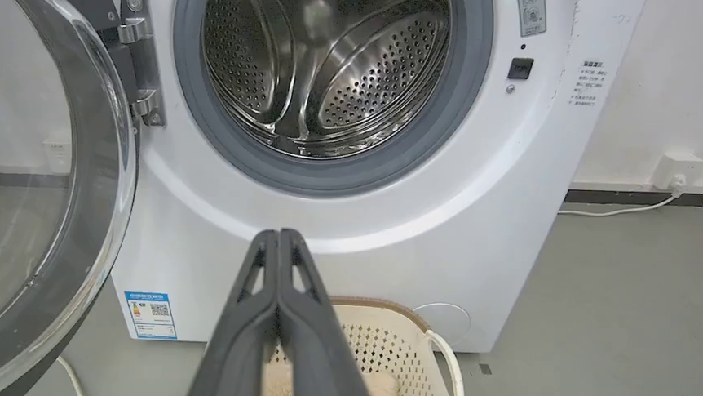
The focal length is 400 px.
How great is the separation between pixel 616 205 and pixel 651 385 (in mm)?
613

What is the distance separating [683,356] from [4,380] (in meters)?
0.997

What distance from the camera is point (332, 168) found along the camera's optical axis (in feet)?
1.706

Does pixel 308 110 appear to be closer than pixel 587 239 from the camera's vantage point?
Yes

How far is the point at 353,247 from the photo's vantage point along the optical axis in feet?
1.787

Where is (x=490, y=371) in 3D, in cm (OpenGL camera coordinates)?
(23.2, -29.3, -69.4)

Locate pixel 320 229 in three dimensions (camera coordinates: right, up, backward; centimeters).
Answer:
(-4.3, -4.3, -54.1)

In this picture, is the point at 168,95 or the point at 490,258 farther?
the point at 490,258

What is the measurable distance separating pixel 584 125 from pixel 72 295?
1.749ft

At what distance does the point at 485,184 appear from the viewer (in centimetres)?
51.4

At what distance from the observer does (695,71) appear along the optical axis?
40.91 inches

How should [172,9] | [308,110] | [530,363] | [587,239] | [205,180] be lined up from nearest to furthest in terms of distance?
[172,9] < [205,180] < [530,363] < [308,110] < [587,239]

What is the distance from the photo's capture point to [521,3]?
0.426 metres

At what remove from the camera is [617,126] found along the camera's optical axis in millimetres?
1087

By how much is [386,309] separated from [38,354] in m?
0.440

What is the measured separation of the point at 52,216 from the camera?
301 mm

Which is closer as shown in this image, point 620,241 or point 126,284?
point 126,284

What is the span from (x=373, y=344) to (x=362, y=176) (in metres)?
0.275

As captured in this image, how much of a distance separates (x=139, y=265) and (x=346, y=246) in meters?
0.295

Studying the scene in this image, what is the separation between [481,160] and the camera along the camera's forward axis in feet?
1.676

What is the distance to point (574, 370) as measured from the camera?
2.343ft

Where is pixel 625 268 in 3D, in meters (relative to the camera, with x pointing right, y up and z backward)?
(0.612, -0.160, -0.972)

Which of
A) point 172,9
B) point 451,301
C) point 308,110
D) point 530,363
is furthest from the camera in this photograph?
point 308,110
